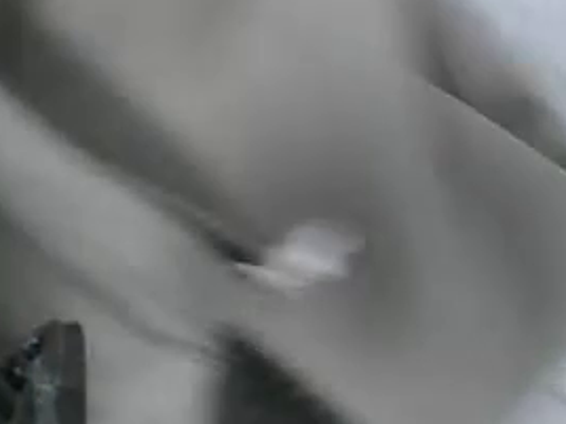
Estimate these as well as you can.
quick check: the point at (476, 91) or the point at (11, 117) closer to cam?
(A) the point at (476, 91)
(B) the point at (11, 117)
B

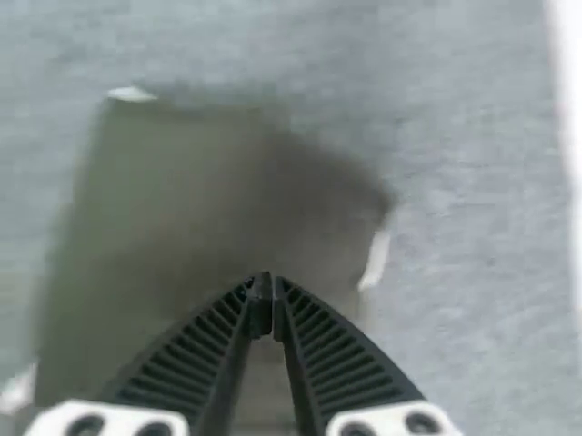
quick check: the point at (356, 403) or the point at (136, 244) closer to cam?
(A) the point at (356, 403)
(B) the point at (136, 244)
A

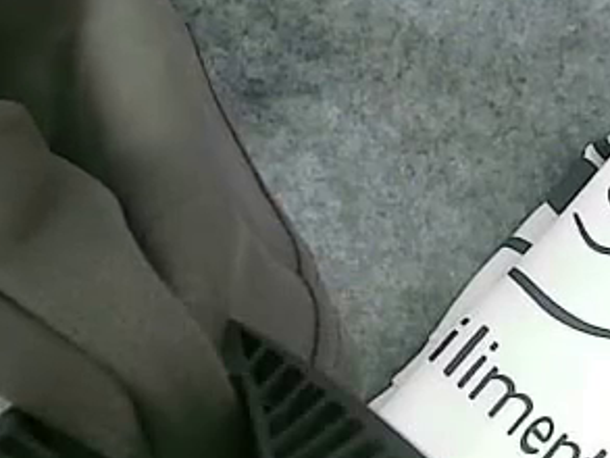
quick check: the point at (363, 334) or the point at (298, 392) closer to cam?
(A) the point at (363, 334)
(B) the point at (298, 392)
B

